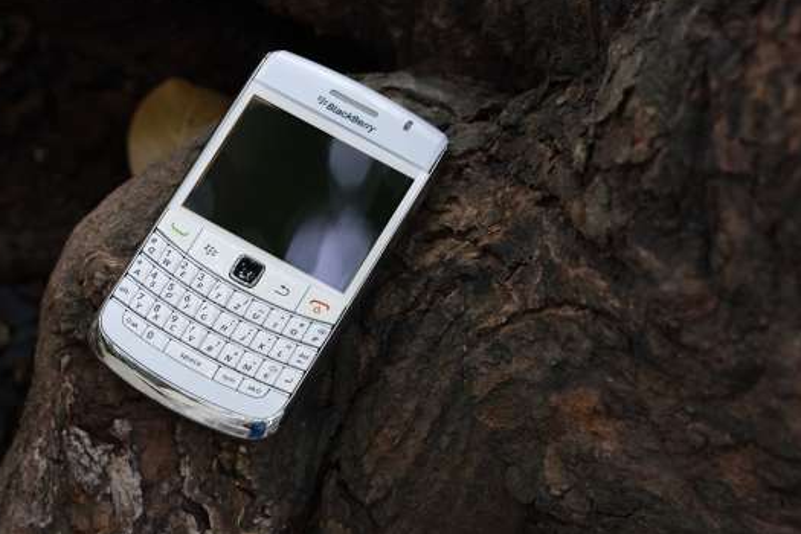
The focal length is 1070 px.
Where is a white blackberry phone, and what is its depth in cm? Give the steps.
Location: (264, 247)
Endpoints: (160, 400), (371, 92)
Size in pixels = √((371 - 160)² + (400 - 92)²) = 373 px
Physical size ≈ 10.2 cm
Distance = focal length · physical size / size in pixels = 1070 · 10.2 / 373 = 29.3 cm
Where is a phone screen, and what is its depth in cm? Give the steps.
Location: (298, 194)
Endpoints: (215, 157), (383, 228)
Size in pixels = √((383 - 215)² + (228 - 157)²) = 182 px
Physical size ≈ 5.0 cm
Distance = focal length · physical size / size in pixels = 1070 · 5.0 / 182 = 29.4 cm
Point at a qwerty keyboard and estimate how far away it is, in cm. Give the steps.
Location: (214, 322)
Endpoints: (124, 275), (305, 369)
Size in pixels = √((305 - 124)² + (369 - 275)²) = 204 px
Physical size ≈ 5.5 cm
Distance = focal length · physical size / size in pixels = 1070 · 5.5 / 204 = 28.8 cm
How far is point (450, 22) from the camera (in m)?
0.342
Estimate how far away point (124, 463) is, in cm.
28.2
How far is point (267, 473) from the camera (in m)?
0.286
